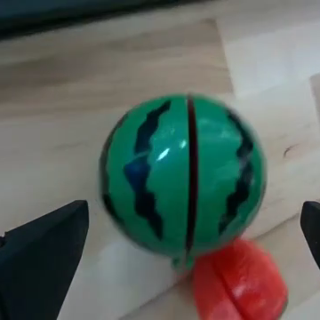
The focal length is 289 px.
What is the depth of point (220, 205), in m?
0.092
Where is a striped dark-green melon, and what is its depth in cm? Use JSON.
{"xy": [185, 179], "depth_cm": 8.7}
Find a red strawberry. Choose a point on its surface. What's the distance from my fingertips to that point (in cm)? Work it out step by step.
Where the fingertips would meet: at (197, 213), depth: about 11.0 cm
Red strawberry: at (239, 280), depth: about 12.4 cm
Ahead = object depth - fingertip depth = 12.4 - 11.0 = 1.4 cm
Right of the fingertips: about 2.0 cm
Down from the fingertips: about 3.2 cm
Straight-line distance = sqrt(ahead^2 + right^2 + down^2) = sqrt(1.4^2 + 2.0^2 + 3.2^2) = 4.0 cm
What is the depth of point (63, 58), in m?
0.124
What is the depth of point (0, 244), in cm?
6.9
